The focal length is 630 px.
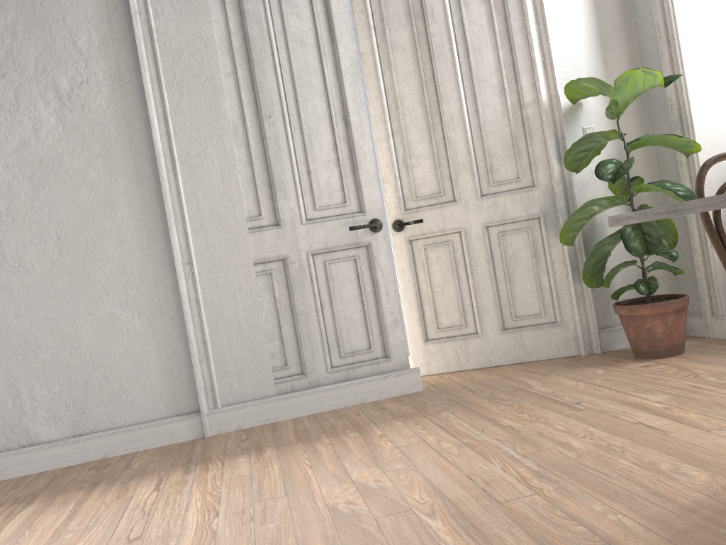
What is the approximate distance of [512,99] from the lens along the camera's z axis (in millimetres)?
3890

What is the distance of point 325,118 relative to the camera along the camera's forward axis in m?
3.62

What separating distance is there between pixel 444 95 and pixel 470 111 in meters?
0.19

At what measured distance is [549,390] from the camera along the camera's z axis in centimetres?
312

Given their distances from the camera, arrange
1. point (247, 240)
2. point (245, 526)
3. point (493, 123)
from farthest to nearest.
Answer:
point (493, 123)
point (247, 240)
point (245, 526)

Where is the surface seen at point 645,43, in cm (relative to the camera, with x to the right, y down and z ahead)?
(175, -145, 388)

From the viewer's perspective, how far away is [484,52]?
3.91 meters

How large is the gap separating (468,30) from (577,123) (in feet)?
2.93

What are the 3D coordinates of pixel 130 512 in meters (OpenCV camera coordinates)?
(-0.87, 0.88, 2.36)

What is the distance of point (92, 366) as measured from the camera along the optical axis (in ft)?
10.9

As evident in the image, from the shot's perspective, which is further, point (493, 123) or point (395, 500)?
point (493, 123)

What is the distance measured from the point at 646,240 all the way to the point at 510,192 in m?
0.88

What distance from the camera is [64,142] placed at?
3.31m

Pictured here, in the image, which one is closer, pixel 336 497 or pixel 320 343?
pixel 336 497

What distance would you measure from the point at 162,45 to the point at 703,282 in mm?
3368

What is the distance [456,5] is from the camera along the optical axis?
393cm

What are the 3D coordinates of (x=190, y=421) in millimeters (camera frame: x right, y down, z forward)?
(-928, 773, 3381)

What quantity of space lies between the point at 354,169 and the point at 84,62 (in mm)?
1551

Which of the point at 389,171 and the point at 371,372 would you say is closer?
the point at 371,372

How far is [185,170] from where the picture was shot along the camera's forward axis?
3.43 m

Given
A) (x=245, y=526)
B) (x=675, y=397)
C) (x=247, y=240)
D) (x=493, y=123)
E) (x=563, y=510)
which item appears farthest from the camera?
(x=493, y=123)

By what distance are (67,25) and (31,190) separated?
0.89 meters

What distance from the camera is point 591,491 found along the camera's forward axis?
1.84 meters
